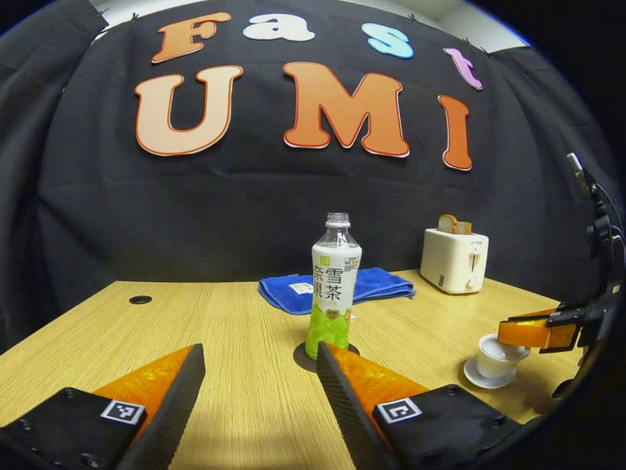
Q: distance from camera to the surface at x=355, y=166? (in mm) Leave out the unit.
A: 526
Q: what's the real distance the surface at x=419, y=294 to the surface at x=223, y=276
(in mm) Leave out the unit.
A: 432
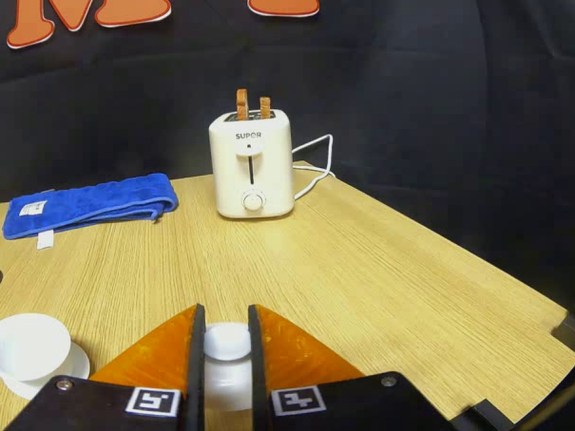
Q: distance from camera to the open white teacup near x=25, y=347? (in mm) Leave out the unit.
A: 141
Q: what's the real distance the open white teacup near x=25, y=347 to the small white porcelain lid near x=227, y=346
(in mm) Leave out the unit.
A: 165
